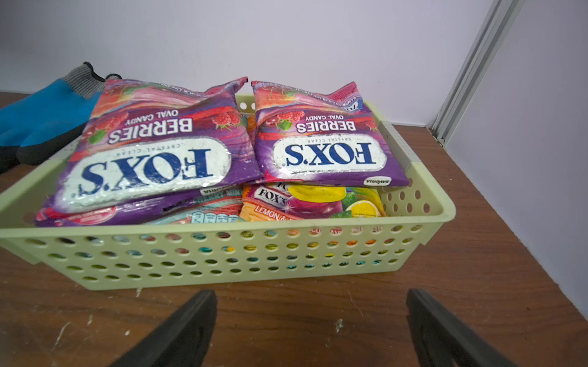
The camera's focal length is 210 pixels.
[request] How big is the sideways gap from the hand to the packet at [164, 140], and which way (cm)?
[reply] left: 10.8cm
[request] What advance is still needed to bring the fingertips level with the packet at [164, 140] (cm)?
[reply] about 9.2cm
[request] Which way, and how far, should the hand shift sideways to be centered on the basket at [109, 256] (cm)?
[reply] left: 13.3cm
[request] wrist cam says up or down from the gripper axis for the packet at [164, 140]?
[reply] up
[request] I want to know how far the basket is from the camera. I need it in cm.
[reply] about 14.0cm
